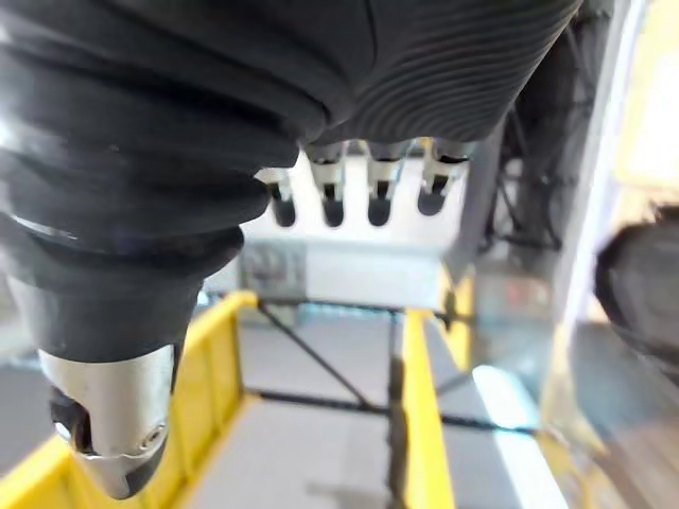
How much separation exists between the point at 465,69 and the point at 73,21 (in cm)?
7.1

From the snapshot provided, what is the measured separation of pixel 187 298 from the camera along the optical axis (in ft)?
0.217

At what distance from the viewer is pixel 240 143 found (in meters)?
0.055

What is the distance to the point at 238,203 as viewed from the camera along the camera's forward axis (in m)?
0.062

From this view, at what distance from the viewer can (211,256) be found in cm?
6.6

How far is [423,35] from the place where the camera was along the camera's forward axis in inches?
2.37

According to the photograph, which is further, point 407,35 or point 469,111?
point 469,111

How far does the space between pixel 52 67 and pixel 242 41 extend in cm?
2.3

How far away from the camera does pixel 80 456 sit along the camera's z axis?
0.079m

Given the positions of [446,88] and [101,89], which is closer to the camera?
[101,89]

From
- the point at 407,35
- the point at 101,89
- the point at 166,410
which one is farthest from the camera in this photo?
the point at 166,410

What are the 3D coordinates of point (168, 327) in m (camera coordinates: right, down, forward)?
(-0.035, 0.013, 0.068)

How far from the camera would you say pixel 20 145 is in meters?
0.043

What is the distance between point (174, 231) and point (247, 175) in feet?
0.063

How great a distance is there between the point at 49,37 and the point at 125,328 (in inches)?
1.88

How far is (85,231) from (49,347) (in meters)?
0.030

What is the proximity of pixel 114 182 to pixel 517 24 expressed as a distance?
0.257 feet

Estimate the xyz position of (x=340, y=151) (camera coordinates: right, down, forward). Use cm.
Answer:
(0.4, -4.7, 13.0)

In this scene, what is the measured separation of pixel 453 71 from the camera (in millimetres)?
71

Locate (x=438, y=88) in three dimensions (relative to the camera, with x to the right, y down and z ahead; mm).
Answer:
(25, -42, 76)

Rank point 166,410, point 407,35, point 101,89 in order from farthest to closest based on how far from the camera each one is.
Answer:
point 166,410
point 407,35
point 101,89

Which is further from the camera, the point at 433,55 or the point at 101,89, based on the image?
the point at 433,55

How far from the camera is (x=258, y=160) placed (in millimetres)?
61
